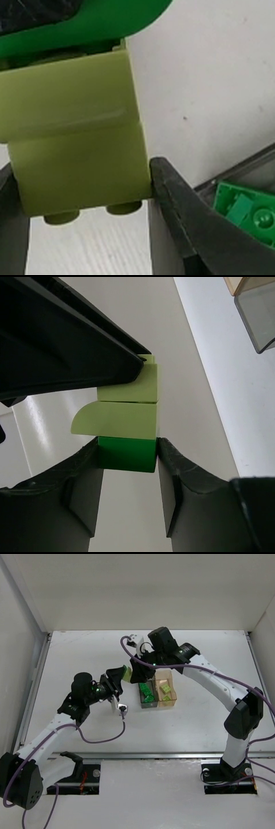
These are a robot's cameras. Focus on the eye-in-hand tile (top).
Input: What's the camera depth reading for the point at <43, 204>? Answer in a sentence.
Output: It's roughly 13.3cm from the lens.
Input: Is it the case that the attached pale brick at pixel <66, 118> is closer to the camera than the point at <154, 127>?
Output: yes
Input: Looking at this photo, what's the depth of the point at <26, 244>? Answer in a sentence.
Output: The camera is 13.8cm from the point at <26, 244>.
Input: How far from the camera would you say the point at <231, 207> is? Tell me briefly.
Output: About 33.0cm from the camera.
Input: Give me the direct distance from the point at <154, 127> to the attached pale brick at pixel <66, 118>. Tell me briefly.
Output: About 24.8cm apart.
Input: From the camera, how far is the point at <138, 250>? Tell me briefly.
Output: About 37.1cm from the camera.
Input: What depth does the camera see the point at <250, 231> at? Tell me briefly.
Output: About 33.5cm.
